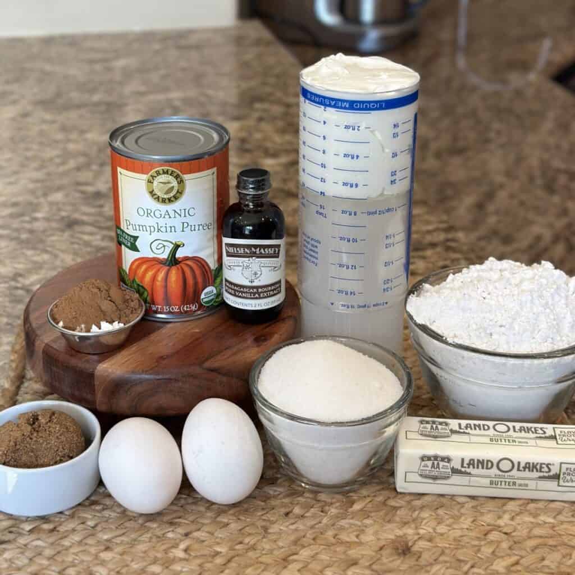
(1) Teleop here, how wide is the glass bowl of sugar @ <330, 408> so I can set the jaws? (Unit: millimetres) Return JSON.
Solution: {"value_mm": 93}
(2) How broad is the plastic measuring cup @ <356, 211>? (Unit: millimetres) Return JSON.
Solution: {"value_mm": 67}
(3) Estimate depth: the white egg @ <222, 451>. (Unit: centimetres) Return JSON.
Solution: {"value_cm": 76.3}
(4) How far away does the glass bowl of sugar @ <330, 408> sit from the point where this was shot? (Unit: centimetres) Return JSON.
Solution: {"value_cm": 77.2}
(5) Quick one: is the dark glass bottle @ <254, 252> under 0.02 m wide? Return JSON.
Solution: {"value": false}
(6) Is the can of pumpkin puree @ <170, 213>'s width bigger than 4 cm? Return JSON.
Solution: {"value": true}
